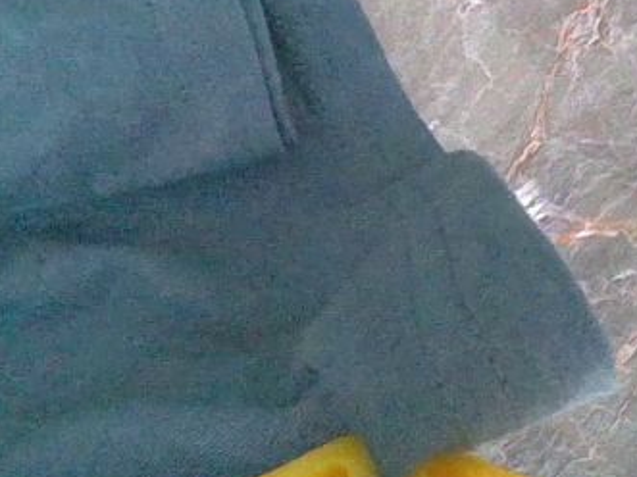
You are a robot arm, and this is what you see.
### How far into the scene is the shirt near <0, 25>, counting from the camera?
The camera is 14.7 cm from the shirt near <0, 25>.

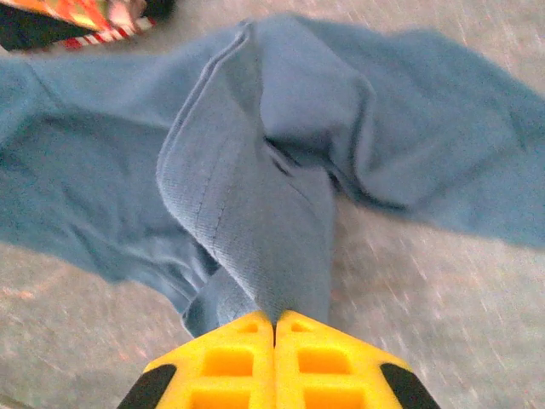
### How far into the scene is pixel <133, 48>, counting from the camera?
The camera is 41.1 cm from pixel <133, 48>.

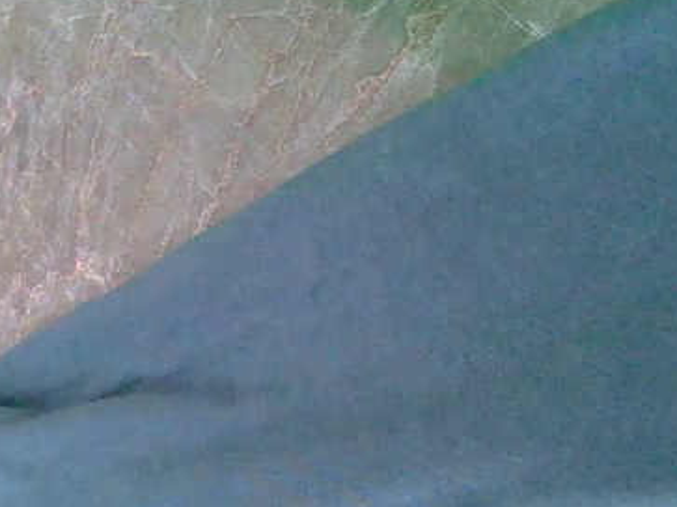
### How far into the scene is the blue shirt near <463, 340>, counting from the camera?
The camera is 20.6 cm from the blue shirt near <463, 340>.

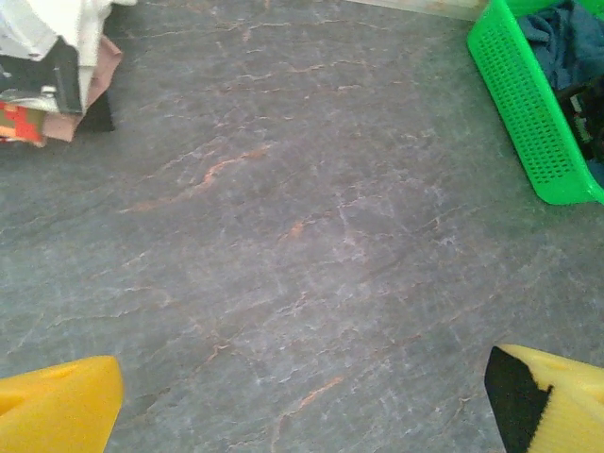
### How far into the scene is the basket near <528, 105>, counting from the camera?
The camera is 50.3 cm from the basket near <528, 105>.

